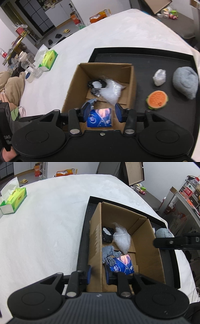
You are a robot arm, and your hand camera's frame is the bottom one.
| measured distance the grey knitted cloth @ (108, 254) to the white bench @ (44, 236) | 194mm |
| the grey knitted cloth @ (108, 254) or point (69, 233) farther away | point (69, 233) |
| distance from camera to the white bench @ (44, 236) | 241mm |
| point (71, 196) z distance from camera | 370mm |
| distance between the blue tissue pack @ (123, 265) and point (71, 196) | 362mm |
